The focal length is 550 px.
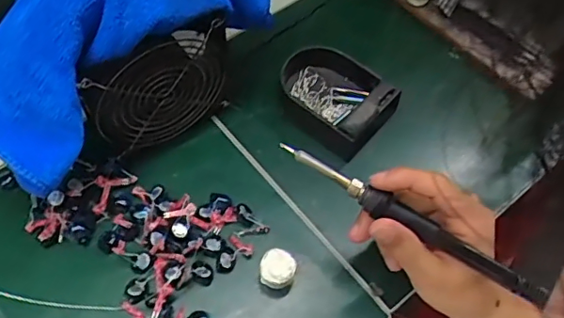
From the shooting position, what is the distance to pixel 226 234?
0.443m

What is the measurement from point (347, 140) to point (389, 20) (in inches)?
7.42

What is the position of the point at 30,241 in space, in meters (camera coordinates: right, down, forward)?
(-0.199, 0.065, 0.433)

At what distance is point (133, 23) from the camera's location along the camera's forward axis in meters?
0.355

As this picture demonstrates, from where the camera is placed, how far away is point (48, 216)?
0.443 metres

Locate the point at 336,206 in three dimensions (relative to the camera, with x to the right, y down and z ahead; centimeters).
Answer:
(4.6, 3.9, 45.5)

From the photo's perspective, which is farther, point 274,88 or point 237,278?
point 274,88

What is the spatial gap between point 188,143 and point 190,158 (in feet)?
0.051

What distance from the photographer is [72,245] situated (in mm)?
434

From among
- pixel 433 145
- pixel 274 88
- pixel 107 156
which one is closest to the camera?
pixel 107 156

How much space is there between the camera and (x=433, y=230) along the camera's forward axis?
36.6 cm

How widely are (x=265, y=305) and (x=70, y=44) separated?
0.769 ft

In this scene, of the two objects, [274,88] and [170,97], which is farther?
[274,88]

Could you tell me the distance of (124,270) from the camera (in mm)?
423

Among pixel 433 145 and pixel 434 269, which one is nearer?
pixel 434 269

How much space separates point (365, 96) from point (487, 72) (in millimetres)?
137

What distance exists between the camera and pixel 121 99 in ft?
1.364

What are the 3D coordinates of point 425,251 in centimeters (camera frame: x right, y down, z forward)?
(9.6, 6.2, 36.8)

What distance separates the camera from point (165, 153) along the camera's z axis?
47.5 cm

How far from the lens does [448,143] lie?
0.585m

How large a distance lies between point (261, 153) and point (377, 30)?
0.658 feet

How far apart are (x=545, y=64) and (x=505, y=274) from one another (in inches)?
9.97

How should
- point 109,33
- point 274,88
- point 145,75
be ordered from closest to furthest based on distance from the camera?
point 109,33 < point 145,75 < point 274,88
